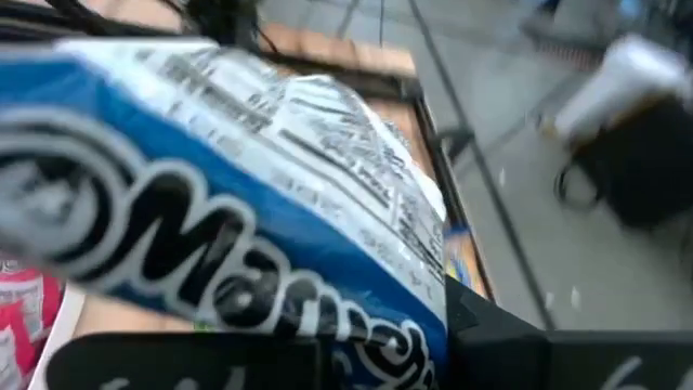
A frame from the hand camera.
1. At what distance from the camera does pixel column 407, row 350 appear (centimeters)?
6.4cm
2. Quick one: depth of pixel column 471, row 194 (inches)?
74.7in
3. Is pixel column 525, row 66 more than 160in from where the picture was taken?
no
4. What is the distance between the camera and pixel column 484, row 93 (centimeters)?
251.8cm
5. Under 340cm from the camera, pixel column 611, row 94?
yes
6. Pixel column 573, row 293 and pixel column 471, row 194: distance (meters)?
0.691m
